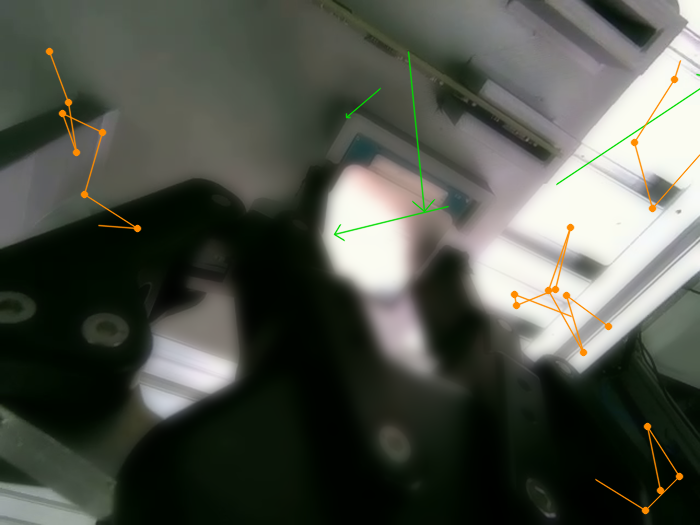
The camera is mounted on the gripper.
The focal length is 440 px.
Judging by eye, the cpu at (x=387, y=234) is 6.0 inches from the camera.
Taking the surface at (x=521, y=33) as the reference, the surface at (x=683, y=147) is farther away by 1.0 inches.
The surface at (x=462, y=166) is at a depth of 6.0 inches.
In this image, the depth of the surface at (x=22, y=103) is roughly 5.7 inches.
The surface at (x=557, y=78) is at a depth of 5.4 inches.
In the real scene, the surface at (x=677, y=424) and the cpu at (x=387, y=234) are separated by 45.2 inches, point to point.
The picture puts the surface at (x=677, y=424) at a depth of 37.8 inches.
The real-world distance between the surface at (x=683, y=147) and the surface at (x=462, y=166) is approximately 3.2 inches.
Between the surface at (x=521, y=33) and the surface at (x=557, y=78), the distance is 0.7 inches.
